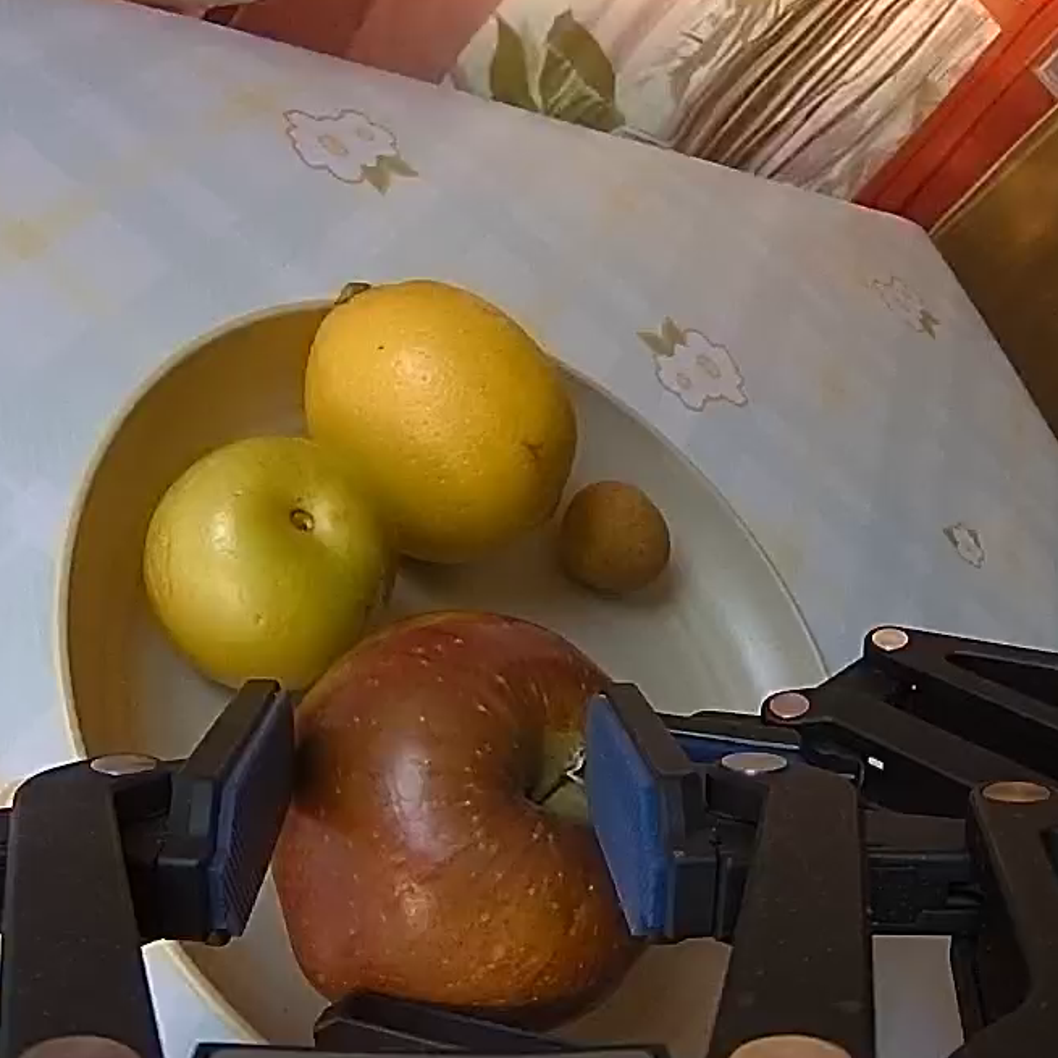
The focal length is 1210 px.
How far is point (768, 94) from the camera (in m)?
0.579
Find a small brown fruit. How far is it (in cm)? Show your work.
Position in the image: (614, 535)
Edge pixels: (613, 480), (613, 598)
Apparent size = 598 − 480 = 118 px
True size ≈ 2.7 cm
Distance from the camera = focal length × true size / apparent size = 1210 × 2.7 / 118 = 27.7 cm
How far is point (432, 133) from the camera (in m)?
0.375
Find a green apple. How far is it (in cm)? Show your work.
Position in the image: (264, 561)
Edge pixels: (177, 650), (361, 466)
Apparent size = √((361 − 177)² + (650 − 466)²) = 260 px
True size ≈ 4.3 cm
Distance from the camera = focal length × true size / apparent size = 1210 × 4.3 / 260 = 20.0 cm
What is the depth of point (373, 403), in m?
0.227
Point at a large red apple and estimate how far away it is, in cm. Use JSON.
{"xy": [441, 835], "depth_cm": 12.9}
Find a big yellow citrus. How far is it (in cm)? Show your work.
Position in the image: (441, 415)
Edge pixels: (352, 295), (534, 532)
Apparent size = √((534 − 352)² + (532 − 295)²) = 299 px
True size ≈ 5.9 cm
Distance from the camera = focal length × true size / apparent size = 1210 × 5.9 / 299 = 23.9 cm
